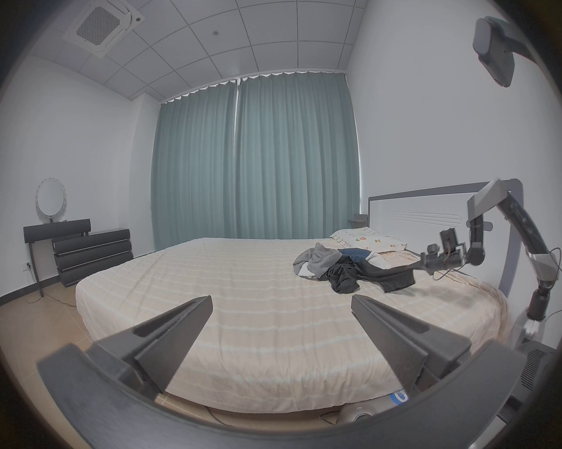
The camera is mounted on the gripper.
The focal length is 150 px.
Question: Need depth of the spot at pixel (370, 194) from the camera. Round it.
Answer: roughly 1.6m

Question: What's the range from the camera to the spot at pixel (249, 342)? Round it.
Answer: roughly 0.3m

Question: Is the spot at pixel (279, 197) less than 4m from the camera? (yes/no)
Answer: yes

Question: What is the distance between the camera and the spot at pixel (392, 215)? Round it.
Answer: roughly 1.1m

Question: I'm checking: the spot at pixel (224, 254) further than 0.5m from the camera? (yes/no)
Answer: yes

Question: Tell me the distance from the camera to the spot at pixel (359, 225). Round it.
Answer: roughly 1.7m

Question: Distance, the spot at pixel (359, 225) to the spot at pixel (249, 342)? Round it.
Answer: roughly 1.8m

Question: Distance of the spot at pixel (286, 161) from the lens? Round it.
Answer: roughly 1.9m

